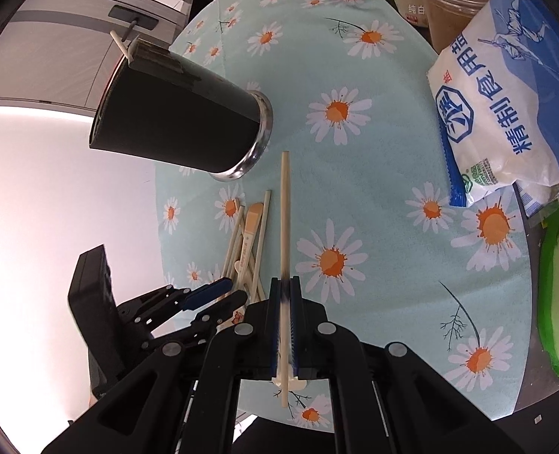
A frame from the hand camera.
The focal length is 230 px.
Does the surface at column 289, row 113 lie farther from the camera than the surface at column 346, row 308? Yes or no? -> yes
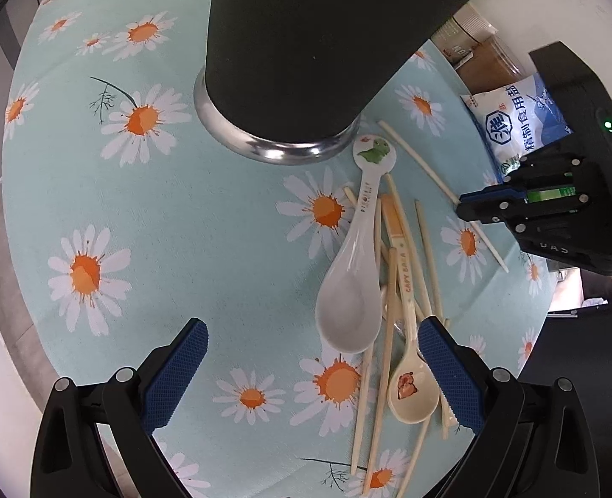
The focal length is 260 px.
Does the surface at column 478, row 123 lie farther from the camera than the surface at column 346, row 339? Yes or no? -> yes
